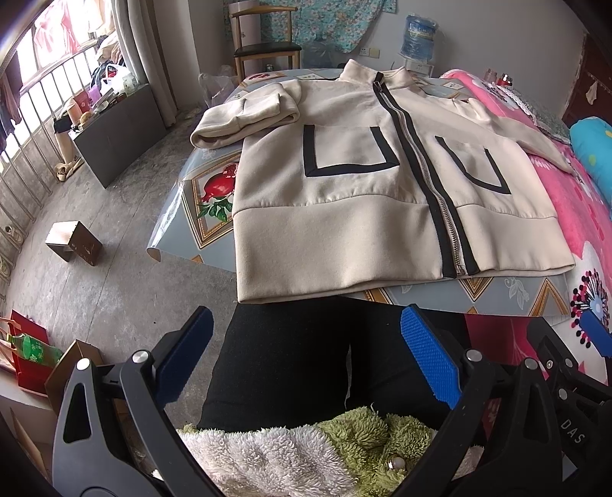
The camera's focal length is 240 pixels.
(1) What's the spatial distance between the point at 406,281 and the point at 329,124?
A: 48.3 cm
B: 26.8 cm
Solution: B
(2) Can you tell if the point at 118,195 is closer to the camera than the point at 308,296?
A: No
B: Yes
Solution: A
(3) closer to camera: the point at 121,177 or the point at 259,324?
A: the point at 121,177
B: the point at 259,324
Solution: B
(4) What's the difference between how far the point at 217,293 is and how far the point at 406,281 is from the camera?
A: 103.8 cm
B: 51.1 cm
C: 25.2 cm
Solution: B
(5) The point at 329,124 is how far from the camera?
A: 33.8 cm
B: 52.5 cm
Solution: A
